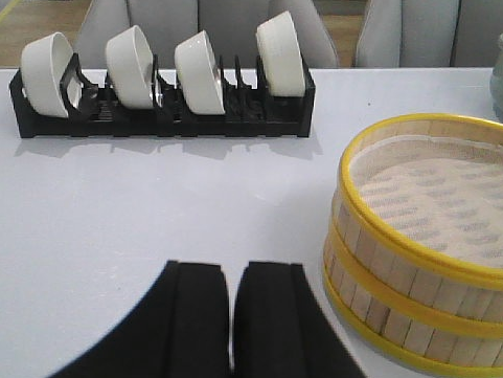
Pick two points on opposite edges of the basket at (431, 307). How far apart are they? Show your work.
Actual span ≈ 24.8 cm
Edge pixels: (444, 114), (444, 375)
Apparent span = 375 - 114 = 261 px
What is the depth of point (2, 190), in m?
0.618
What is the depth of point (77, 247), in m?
0.543
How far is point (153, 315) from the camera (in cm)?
9.1
